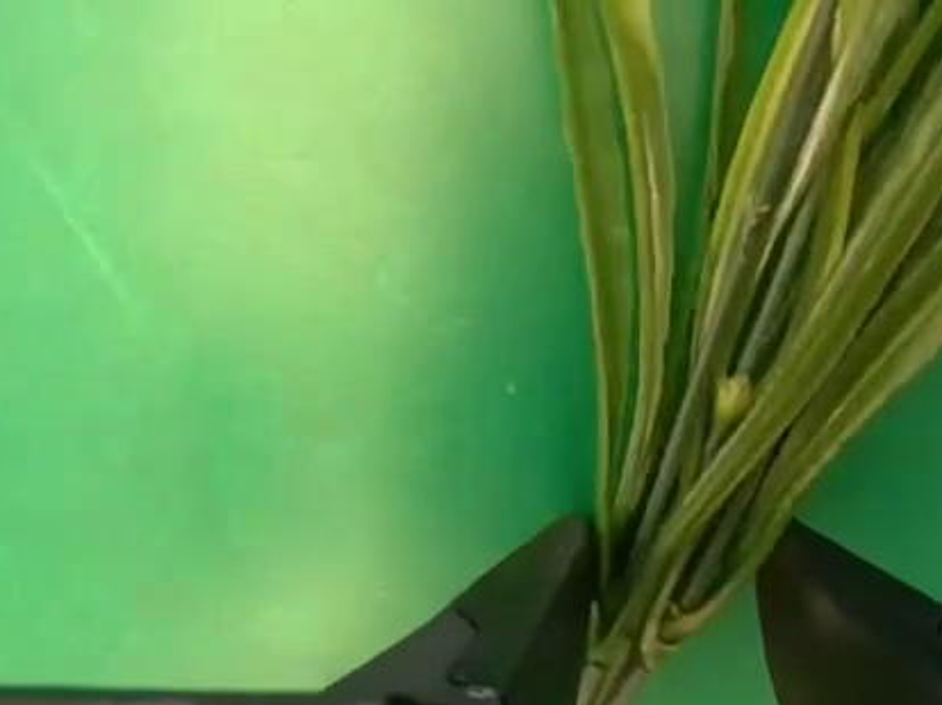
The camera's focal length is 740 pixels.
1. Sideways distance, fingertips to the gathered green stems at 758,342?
right 1.5 centimeters
